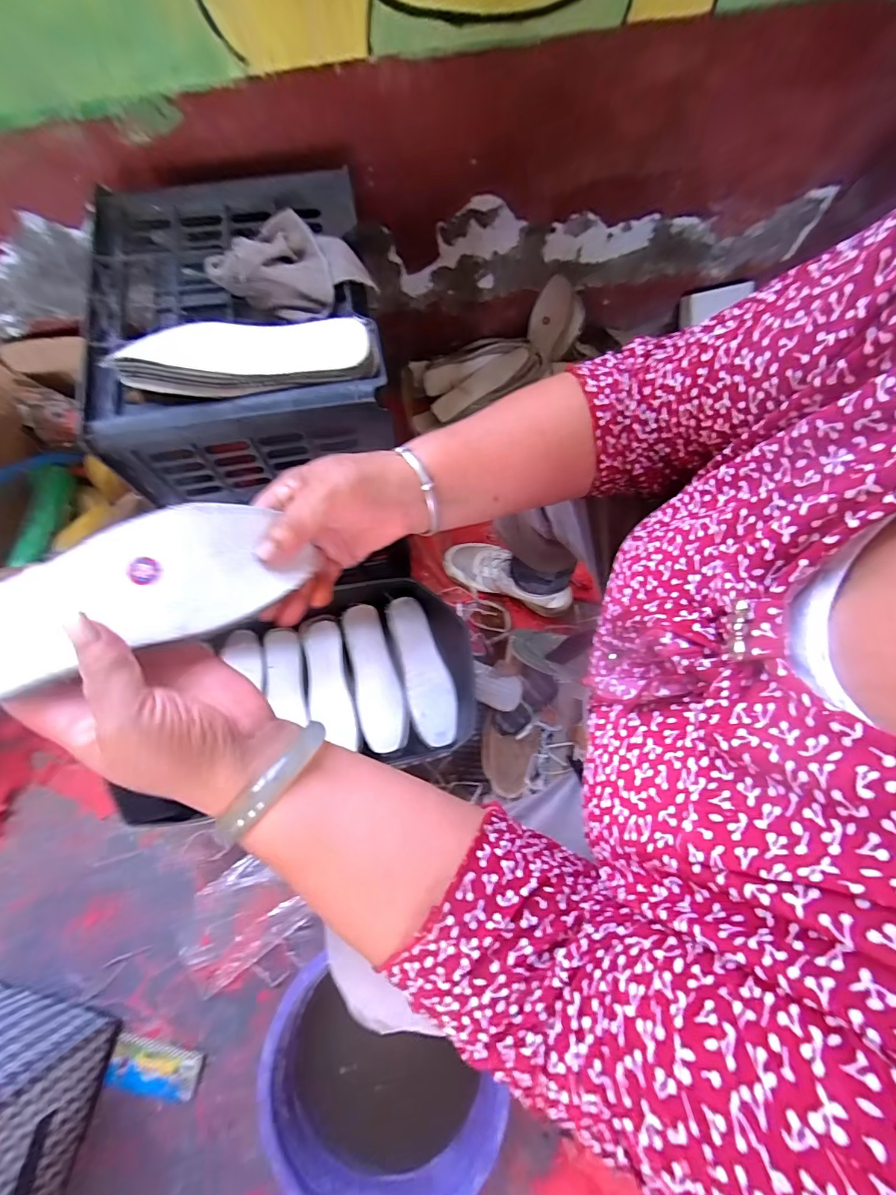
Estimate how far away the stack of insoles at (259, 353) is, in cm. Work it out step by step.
Opposite edges: (104, 361), (379, 353)
True size: about 25.0 cm
Size in the image = sqrt((379 - 104)^2 + (361 - 353)^2) = 275 px
Focal length: about 450 px
Depth = focal length * true size / size in the image = 450 * 25.0 / 275 = 40.9 cm
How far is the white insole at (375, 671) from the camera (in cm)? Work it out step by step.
Opposite edges: (358, 605), (391, 753)
True size: about 23.5 cm
Size in the image = sqrt((391 - 358)^2 + (753 - 605)^2) = 152 px
Depth = focal length * true size / size in the image = 450 * 23.5 / 152 = 69.6 cm
